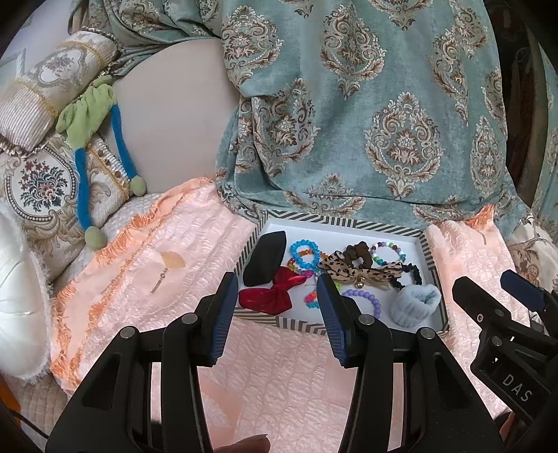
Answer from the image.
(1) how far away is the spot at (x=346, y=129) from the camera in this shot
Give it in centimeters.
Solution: 44cm
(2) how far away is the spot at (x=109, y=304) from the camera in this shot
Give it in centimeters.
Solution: 29cm
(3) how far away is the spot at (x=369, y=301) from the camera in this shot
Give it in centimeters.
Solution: 29cm
